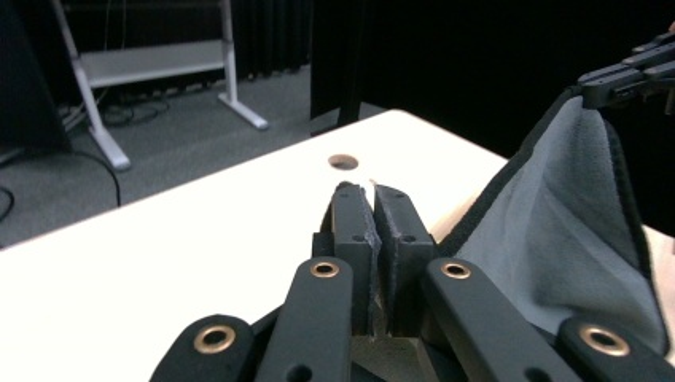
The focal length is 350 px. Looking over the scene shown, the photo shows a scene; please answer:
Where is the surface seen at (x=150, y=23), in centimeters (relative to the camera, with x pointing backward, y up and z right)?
(-203.2, 99.5, -110.2)

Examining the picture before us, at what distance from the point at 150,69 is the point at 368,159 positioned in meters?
1.818

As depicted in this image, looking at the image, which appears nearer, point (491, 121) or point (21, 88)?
point (491, 121)

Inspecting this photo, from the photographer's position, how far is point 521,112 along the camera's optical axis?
1.030 m

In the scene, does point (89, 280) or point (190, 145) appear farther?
point (190, 145)

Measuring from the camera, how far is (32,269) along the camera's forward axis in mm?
337

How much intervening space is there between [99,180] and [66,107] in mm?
770

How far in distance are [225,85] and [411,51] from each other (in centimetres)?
169.9

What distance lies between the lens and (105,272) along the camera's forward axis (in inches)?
13.49

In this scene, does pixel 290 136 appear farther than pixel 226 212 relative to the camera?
Yes

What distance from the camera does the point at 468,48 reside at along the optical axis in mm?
1114

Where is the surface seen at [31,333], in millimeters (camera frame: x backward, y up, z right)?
(-288, -121, -257)

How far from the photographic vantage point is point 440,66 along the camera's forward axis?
1223 millimetres

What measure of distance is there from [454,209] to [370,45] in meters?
1.161

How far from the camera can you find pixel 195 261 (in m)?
0.365

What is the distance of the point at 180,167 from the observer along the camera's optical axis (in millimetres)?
1709

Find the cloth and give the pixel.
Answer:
(557, 231)

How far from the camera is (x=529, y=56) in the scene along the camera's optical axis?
965 millimetres
